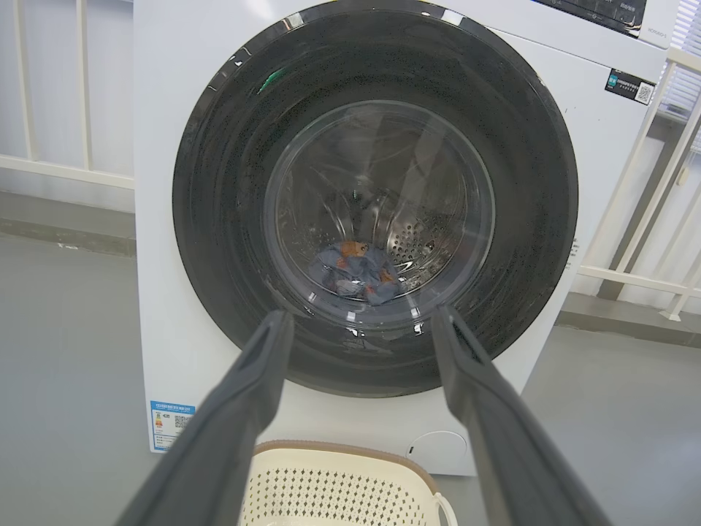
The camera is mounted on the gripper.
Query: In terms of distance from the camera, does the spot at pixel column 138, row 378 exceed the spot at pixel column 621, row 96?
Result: Yes
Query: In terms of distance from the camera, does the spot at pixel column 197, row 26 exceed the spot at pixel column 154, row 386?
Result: No
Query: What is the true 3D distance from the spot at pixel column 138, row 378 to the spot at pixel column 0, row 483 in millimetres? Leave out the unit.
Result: 247
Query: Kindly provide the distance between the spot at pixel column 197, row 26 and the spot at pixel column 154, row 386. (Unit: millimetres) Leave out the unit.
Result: 453
